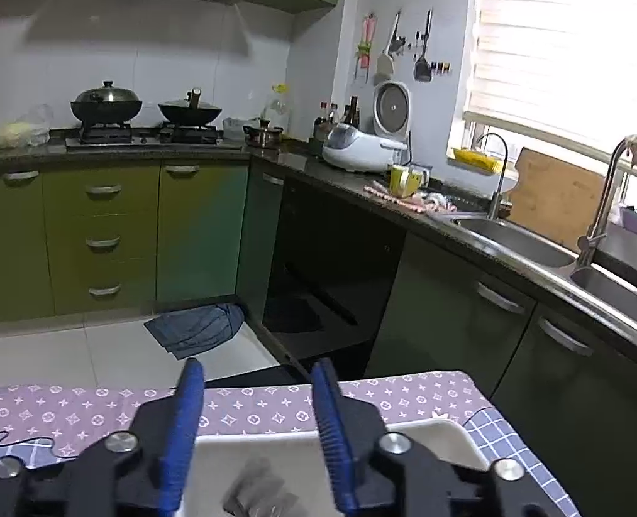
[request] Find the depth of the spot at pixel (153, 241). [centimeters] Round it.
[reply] 153 centimeters
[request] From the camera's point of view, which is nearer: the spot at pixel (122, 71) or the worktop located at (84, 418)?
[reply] the worktop located at (84, 418)
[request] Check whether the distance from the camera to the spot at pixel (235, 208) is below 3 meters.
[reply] yes
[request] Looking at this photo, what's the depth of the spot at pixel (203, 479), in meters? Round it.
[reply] 0.14 meters
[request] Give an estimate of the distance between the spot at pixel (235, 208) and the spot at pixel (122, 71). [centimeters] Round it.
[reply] 94 centimeters
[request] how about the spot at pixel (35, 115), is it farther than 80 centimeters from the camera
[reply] yes
